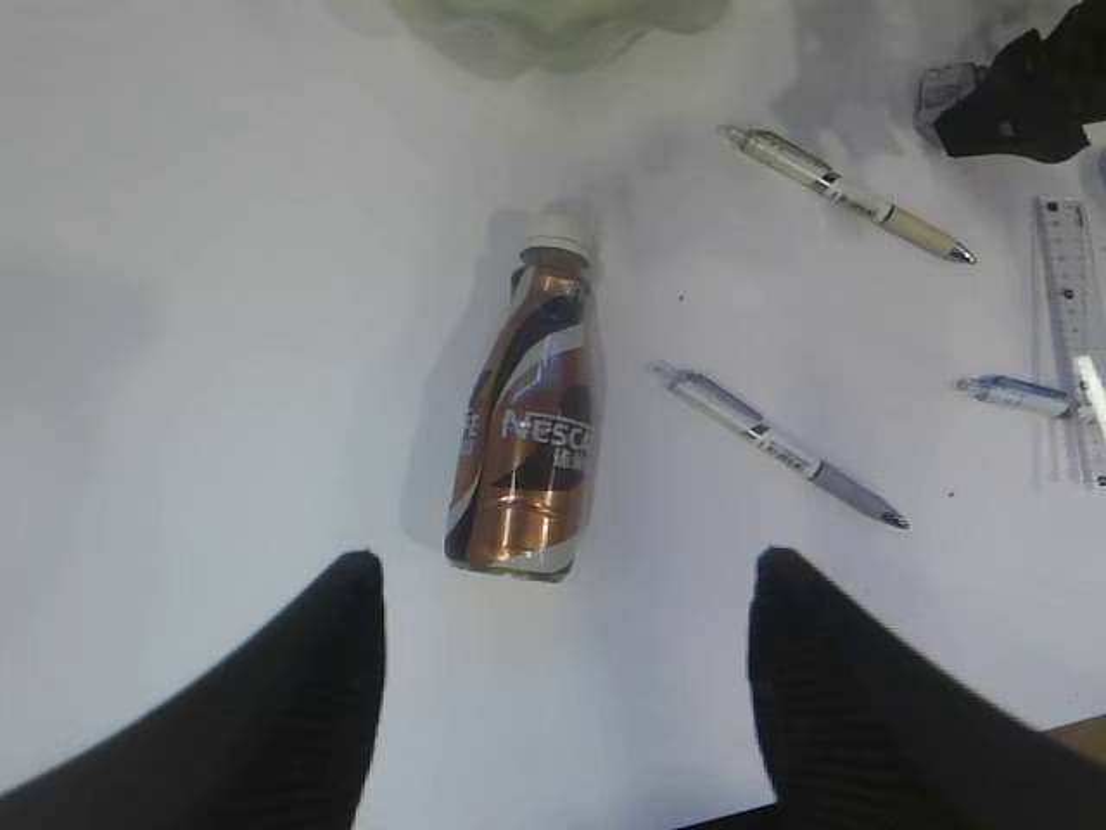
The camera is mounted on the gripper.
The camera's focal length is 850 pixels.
Suppose the photo is turned upside down. Does the ruler at (1074, 293) end up nearer the top than the pen at (769, 147)?
yes
If y coordinates were measured upward from the bottom edge of the photo, which of the ruler at (1074, 293) or the brown Nescafe coffee bottle at (524, 467) would have the larger y?
the ruler
Would choosing the ruler at (1074, 293) be an error if the request was for whichever of the ruler at (1074, 293) and the brown Nescafe coffee bottle at (524, 467) is further right in the image?
no
If a robot mixed up left and right and fetched what it thought was the right one of the brown Nescafe coffee bottle at (524, 467) and the ruler at (1074, 293) in this image, which would it bring, the ruler at (1074, 293) or the brown Nescafe coffee bottle at (524, 467)?
the brown Nescafe coffee bottle
If you pan a magnifier upward starting at the photo's bottom edge, which of the brown Nescafe coffee bottle at (524, 467) or the pen at (769, 147) does it pass over first?
the brown Nescafe coffee bottle
